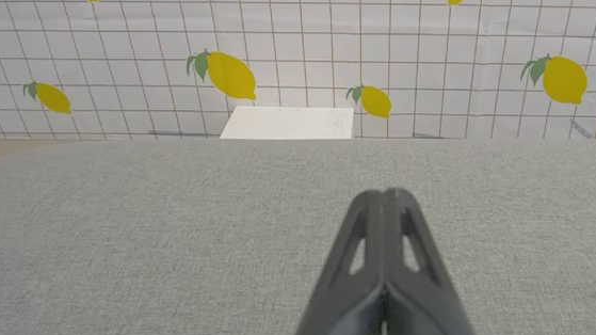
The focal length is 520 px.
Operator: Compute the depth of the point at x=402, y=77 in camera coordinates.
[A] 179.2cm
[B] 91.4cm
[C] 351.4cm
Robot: [B]
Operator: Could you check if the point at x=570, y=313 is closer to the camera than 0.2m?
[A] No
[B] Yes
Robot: [A]
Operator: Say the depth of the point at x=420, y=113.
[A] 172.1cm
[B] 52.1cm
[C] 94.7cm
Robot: [C]
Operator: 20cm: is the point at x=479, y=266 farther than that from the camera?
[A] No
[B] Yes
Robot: [B]
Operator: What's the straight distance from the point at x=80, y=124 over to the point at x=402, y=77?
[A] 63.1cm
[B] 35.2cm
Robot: [A]
